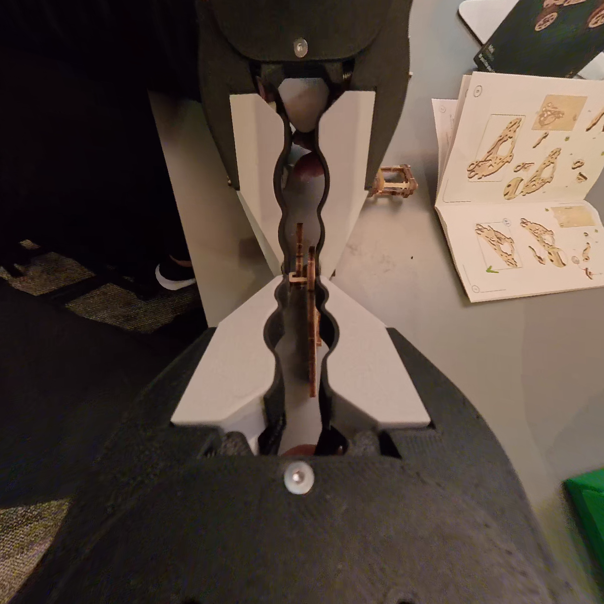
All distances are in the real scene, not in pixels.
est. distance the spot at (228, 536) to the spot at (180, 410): 3.2 centimetres.
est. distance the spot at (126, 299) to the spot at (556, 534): 101.2 centimetres.
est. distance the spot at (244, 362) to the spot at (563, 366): 24.4 centimetres.
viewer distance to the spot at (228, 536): 4.2 centimetres.
